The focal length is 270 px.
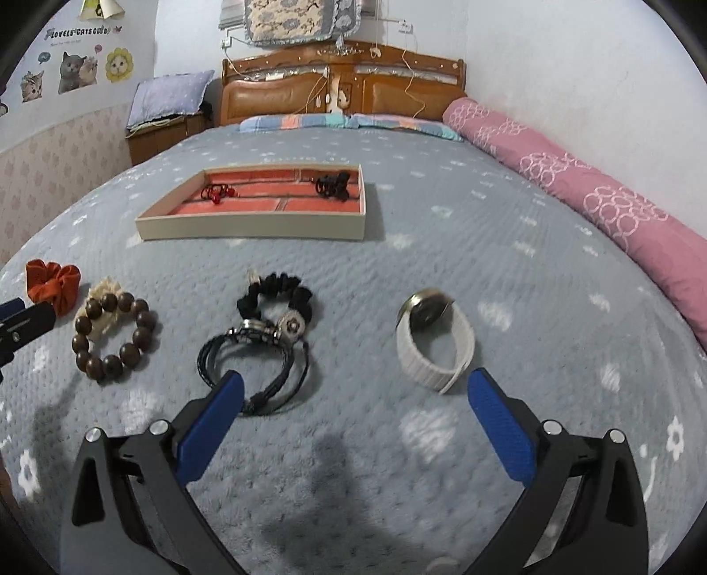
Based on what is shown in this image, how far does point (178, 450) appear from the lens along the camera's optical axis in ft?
0.19

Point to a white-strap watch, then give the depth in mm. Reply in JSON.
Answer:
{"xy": [435, 339], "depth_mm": 210}

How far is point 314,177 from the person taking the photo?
0.49 metres

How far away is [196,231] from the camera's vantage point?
1.003 ft

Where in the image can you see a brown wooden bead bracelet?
[114,336]

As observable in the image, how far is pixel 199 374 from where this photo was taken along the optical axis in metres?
0.17

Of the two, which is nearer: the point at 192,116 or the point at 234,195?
the point at 234,195

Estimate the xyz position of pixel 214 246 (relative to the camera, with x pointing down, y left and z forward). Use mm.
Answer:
(-54, 171, 300)

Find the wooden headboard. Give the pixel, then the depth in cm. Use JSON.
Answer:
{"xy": [345, 89], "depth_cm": 148.7}

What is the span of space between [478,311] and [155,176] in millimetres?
866

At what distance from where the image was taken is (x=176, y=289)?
0.771ft

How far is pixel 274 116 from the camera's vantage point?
4.282 ft

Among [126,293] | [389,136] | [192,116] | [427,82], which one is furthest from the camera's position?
[427,82]

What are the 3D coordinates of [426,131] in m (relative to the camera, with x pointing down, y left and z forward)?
(-0.892, -0.404, 1.310)

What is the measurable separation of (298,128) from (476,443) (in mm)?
1533

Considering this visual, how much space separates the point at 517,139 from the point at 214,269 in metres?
1.25

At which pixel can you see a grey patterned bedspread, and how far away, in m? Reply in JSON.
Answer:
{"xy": [442, 230], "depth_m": 0.357}

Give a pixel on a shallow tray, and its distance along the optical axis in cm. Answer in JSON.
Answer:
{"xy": [248, 224], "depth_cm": 30.2}

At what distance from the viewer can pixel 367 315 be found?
0.23m

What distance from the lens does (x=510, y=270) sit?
0.29 metres

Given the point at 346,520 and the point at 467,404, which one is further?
the point at 467,404

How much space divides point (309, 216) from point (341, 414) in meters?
0.22

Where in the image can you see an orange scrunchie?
(53, 279)
